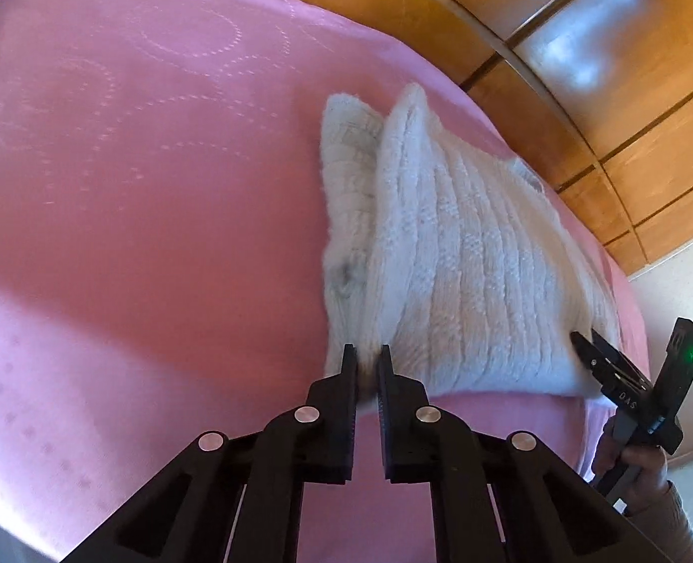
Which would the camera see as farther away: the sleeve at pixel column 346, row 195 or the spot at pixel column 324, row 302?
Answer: The sleeve at pixel column 346, row 195
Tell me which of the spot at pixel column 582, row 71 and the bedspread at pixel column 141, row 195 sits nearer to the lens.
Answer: The bedspread at pixel column 141, row 195
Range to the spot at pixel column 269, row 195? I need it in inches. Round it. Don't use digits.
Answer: Six inches
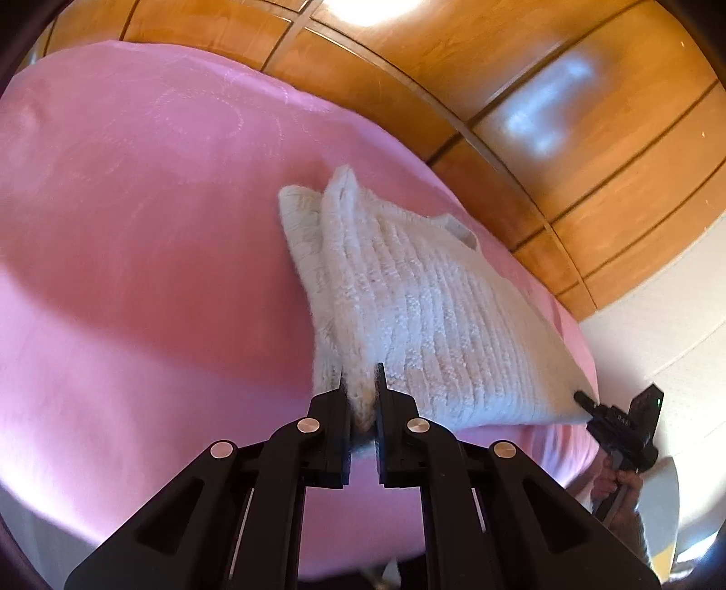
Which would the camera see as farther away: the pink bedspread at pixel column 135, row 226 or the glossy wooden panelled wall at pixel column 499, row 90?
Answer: The glossy wooden panelled wall
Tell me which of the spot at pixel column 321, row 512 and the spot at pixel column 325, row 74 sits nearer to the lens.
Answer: The spot at pixel column 321, row 512
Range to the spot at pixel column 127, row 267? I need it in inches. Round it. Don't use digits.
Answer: Four inches
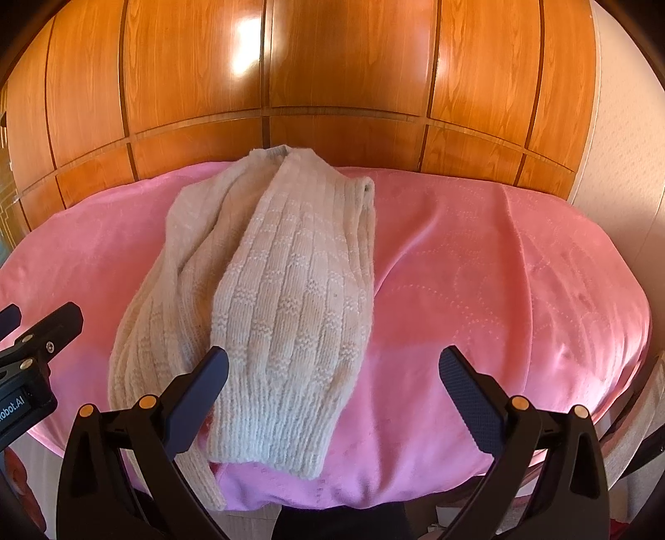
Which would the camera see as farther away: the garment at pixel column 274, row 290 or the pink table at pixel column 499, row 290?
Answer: The pink table
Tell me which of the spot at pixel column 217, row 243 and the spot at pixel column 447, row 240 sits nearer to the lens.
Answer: The spot at pixel column 217, row 243
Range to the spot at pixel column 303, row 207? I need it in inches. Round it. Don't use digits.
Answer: Nine inches
